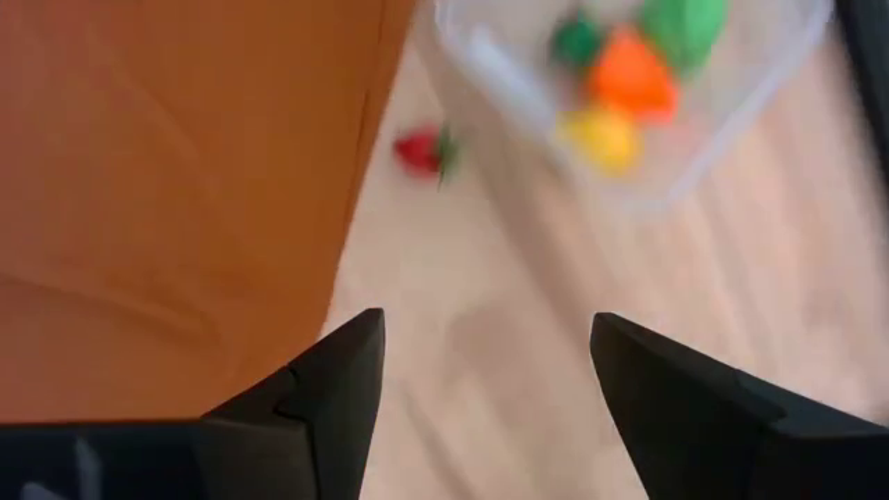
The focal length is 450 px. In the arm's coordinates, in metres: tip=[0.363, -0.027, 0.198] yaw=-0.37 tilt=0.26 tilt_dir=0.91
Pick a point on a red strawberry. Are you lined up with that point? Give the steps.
Red strawberry: at (421, 150)
Where the gripper would land: (435, 249)
Offset right in the image ≈ -0.010 m
Offset up in the image ≈ 0.064 m
Image right, in the arm's axes = (cos(yaw), sin(yaw)) = (cos(-0.37), sin(-0.37)) = (0.932, -0.362)
Image up, in the arm's axes = (-sin(yaw), cos(yaw)) = (0.362, 0.932)
Move = offset right · image right + offset up · image up = -0.010 · (0.932, -0.362) + 0.064 · (0.362, 0.932) = (0.014, 0.063) m
New position = tip + move = (0.363, -0.027) + (0.014, 0.063) = (0.377, 0.036) m
Distance to move = √(0.014² + 0.063²) = 0.065 m
Lined up (within 0.02 m)? 0.065 ≥ 0.02, so no
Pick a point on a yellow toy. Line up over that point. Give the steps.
Yellow toy: at (603, 136)
Where the gripper would land: (435, 249)
Offset right in the image ≈ 0.099 m
Offset up in the image ≈ 0.071 m
Image right, in the arm's axes = (cos(yaw), sin(yaw)) = (cos(-0.37), sin(-0.37)) = (0.932, -0.362)
Image up, in the arm's axes = (-sin(yaw), cos(yaw)) = (0.362, 0.932)
Move = offset right · image right + offset up · image up = 0.099 · (0.932, -0.362) + 0.071 · (0.362, 0.932) = (0.118, 0.030) m
New position = tip + move = (0.363, -0.027) + (0.118, 0.030) = (0.481, 0.003) m
Distance to move = √(0.118² + 0.030²) = 0.122 m
Lined up before the move (within 0.02 m)? 0.122 ≥ 0.02, so no
